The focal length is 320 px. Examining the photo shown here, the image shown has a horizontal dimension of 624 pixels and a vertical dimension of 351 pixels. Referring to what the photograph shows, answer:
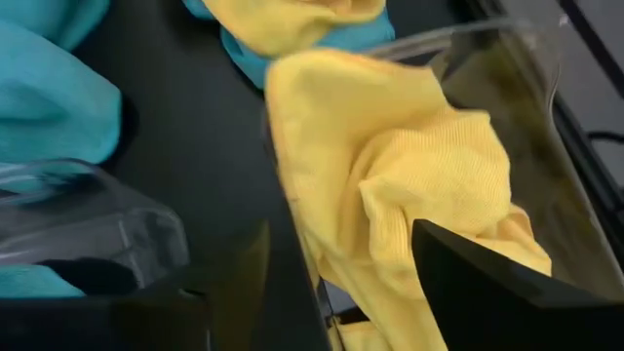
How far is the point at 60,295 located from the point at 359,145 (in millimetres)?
210

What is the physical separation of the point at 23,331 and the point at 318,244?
0.162 m

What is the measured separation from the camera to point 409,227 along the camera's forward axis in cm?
17.3

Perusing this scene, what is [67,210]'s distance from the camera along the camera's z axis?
0.249 metres

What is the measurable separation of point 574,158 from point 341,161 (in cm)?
22.7

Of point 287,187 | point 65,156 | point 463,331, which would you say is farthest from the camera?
point 65,156

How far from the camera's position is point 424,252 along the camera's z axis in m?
0.096

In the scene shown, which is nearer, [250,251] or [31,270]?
[250,251]

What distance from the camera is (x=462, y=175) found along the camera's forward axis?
0.588 feet

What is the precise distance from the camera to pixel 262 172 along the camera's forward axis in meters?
0.266

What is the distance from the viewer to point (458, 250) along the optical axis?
81 millimetres

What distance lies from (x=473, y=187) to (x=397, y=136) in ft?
0.172

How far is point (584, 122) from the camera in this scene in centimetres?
28.6

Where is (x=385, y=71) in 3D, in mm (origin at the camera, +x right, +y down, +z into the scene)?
(41, -59, 176)

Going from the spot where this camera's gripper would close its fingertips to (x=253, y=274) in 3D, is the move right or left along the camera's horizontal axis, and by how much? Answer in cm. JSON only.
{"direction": "left", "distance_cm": 2.7}

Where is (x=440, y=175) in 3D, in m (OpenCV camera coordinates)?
(0.071, -0.001, 0.176)

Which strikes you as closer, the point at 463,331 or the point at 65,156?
the point at 463,331

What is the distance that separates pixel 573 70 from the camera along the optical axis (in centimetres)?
29.6

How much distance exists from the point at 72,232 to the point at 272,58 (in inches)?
8.22

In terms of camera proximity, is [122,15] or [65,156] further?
[122,15]

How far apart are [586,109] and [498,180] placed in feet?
0.605

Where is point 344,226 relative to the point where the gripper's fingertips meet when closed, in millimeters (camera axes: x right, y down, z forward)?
(9, 11, 77)

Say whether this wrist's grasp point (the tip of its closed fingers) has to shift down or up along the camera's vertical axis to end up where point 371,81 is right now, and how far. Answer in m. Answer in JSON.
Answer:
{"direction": "up", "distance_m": 0.072}

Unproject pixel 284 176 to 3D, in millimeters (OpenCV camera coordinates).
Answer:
(-15, 0, 170)

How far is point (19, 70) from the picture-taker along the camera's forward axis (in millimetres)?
222

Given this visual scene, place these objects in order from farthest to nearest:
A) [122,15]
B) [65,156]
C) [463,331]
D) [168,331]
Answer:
[122,15]
[65,156]
[463,331]
[168,331]

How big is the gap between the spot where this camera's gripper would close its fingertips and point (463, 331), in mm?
46
